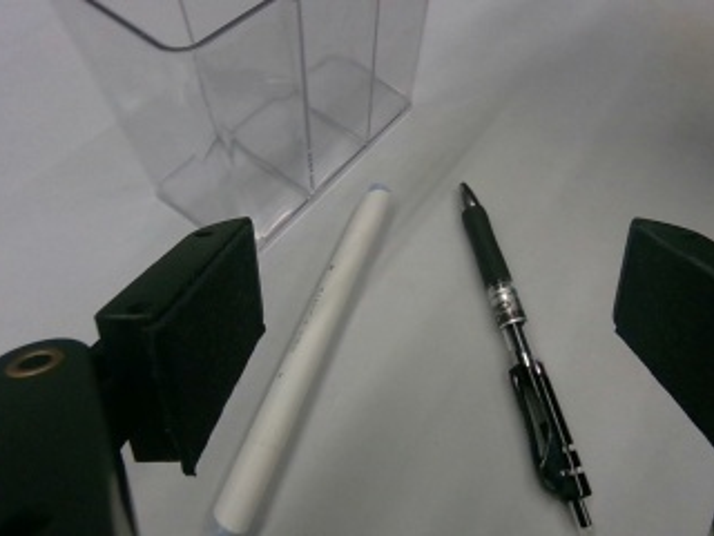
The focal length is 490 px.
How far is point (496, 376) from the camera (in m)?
0.194
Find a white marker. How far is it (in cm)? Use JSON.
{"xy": [239, 499], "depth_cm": 16.0}
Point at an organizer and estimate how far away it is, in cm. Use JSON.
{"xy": [257, 88], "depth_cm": 14.8}
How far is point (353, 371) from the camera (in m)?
0.189
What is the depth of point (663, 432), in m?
0.189
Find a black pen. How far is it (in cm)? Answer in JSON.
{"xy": [554, 456], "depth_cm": 17.5}
